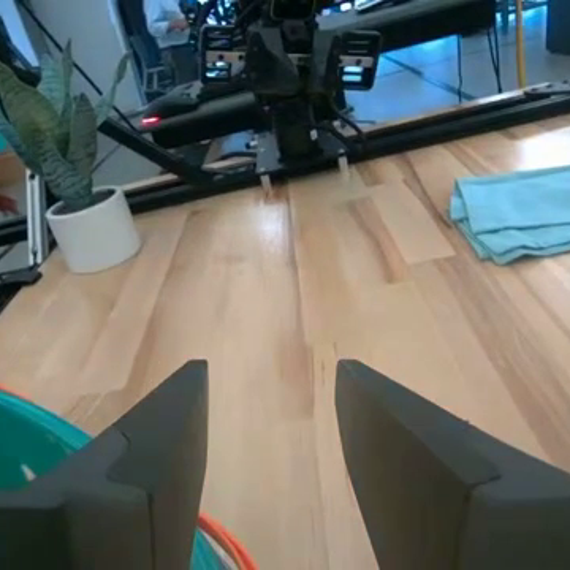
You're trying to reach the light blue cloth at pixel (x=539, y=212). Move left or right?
right
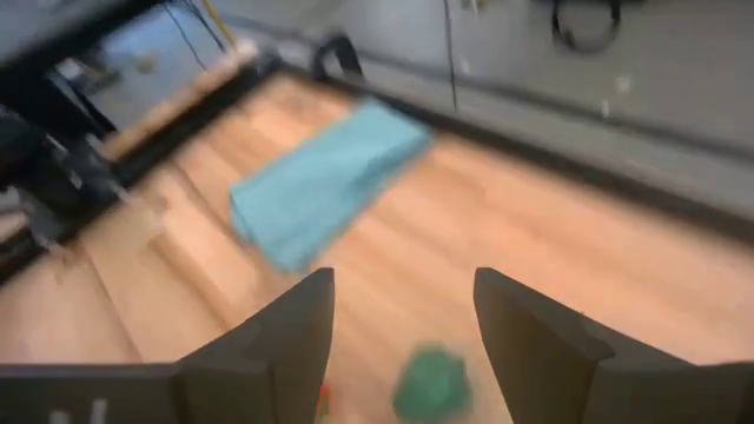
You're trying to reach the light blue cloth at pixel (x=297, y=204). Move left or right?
left
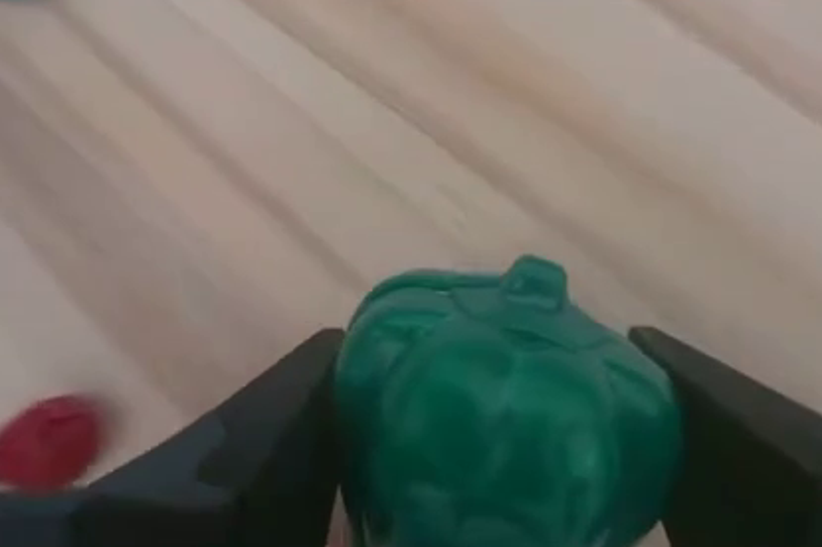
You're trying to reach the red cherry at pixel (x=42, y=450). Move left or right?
left
